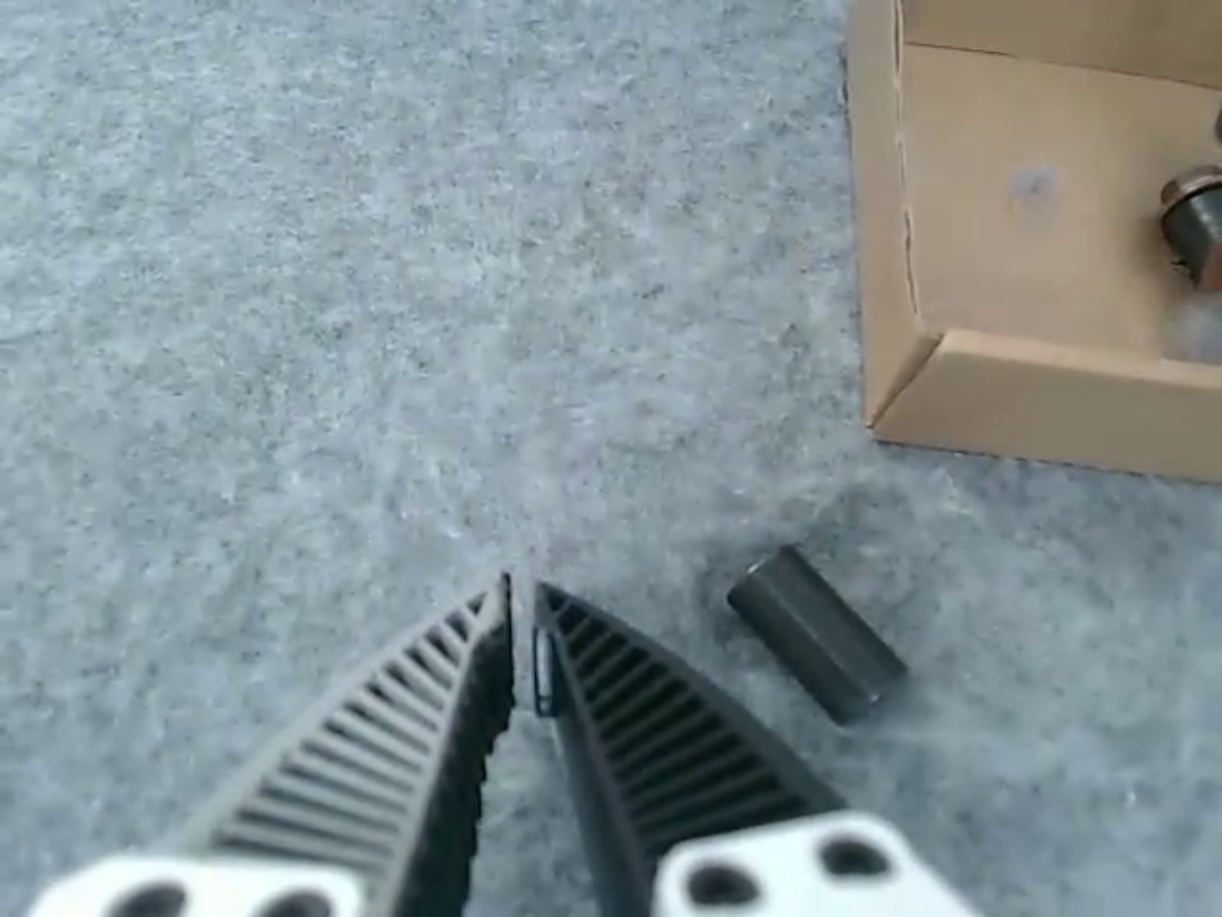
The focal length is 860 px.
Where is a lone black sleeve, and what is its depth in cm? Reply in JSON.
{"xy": [820, 633], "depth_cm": 16.1}
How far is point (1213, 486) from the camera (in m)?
0.19
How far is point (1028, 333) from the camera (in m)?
0.21
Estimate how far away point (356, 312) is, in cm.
19.7
